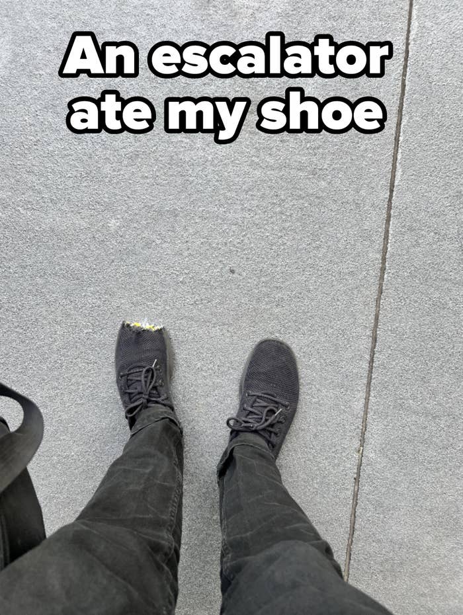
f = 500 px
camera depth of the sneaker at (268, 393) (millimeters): 941
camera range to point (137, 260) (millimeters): 937
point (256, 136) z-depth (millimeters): 928
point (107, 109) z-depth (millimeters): 937
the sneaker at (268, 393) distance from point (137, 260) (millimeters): 348
